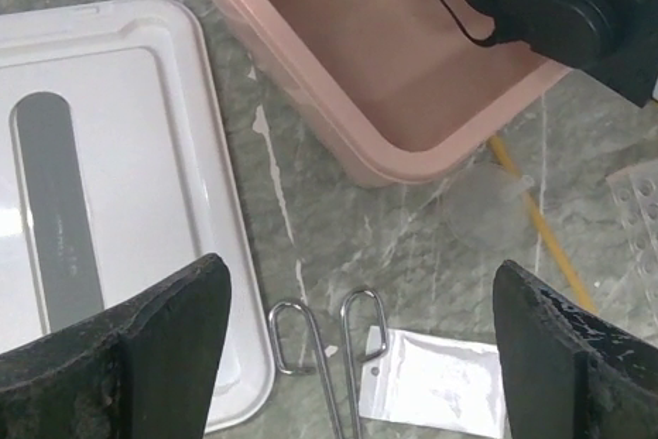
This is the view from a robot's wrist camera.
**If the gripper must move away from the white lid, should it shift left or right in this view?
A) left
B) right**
B) right

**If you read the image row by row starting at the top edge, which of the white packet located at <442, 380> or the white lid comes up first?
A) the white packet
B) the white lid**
B) the white lid

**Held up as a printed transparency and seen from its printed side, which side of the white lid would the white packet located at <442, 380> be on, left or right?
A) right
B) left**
A) right

